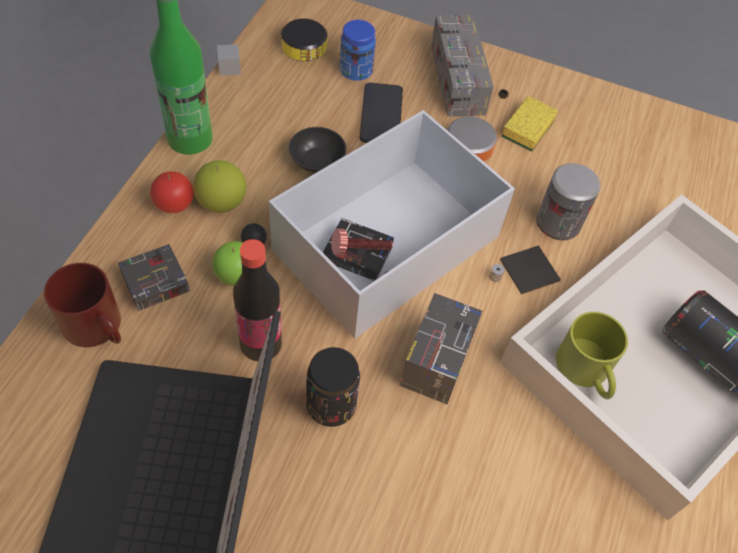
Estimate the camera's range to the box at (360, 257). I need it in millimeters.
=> 1201 millimetres.
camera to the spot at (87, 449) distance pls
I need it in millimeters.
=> About 1030 millimetres.
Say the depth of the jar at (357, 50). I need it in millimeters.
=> Approximately 1389 millimetres.
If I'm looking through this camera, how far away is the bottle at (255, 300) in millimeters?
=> Maybe 1004 millimetres.
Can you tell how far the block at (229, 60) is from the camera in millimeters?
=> Close to 1412 millimetres.
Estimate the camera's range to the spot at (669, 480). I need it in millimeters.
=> Roughly 994 millimetres from the viewpoint.
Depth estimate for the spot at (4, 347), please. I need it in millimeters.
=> Around 1115 millimetres.
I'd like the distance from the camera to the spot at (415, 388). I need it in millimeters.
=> 1110 millimetres from the camera.
